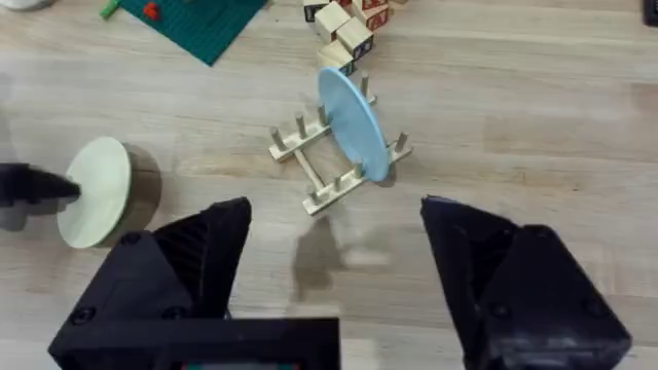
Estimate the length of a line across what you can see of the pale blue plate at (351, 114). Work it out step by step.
Actual span: about 10.7 cm
Edges: (330, 68), (378, 180)
Span in pixels = sqrt((378 - 330)^2 + (180 - 68)^2) = 122 px
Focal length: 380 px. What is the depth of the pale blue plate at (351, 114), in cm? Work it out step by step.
Depth = focal length * actual span / span in pixels = 380 * 10.7 / 122 = 33.3 cm
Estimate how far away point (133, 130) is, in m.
0.422
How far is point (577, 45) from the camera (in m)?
0.428
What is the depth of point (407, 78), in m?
0.425
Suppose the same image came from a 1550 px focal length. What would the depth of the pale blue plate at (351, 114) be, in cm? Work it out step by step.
Depth = focal length * actual span / span in pixels = 1550 * 10.7 / 122 = 135.9 cm
